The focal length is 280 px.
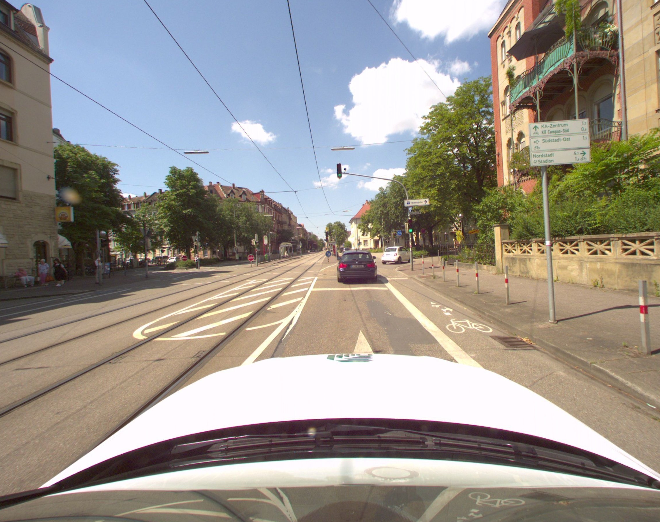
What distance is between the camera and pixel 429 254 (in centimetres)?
3443

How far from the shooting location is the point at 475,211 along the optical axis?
12.9m

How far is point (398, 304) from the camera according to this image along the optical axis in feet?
24.4

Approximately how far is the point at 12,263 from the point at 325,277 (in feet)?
61.9

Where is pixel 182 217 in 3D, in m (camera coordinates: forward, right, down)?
(37.72, -19.11, -5.67)

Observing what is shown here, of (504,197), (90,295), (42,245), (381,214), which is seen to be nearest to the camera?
(504,197)

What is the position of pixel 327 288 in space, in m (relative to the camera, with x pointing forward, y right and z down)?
(10.60, -0.04, 1.01)

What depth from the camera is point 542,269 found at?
906cm

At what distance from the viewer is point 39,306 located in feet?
38.0

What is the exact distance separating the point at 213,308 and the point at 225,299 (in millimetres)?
1513

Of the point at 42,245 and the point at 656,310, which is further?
the point at 42,245

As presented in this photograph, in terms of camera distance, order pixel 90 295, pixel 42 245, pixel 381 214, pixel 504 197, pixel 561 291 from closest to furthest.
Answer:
pixel 561 291, pixel 504 197, pixel 90 295, pixel 42 245, pixel 381 214

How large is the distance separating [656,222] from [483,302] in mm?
4149

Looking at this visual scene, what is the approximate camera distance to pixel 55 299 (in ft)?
44.0

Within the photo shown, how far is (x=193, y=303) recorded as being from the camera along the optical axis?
8780mm

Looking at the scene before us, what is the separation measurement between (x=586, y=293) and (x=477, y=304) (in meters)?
2.70

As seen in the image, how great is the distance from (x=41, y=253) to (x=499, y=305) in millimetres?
29278

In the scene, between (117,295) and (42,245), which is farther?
(42,245)

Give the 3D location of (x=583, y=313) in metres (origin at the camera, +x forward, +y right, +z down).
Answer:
(5.05, 4.77, 0.97)

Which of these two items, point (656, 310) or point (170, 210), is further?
point (170, 210)

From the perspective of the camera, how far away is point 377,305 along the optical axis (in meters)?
7.36

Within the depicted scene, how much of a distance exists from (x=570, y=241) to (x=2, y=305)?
21358 mm

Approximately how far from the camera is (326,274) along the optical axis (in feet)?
53.9
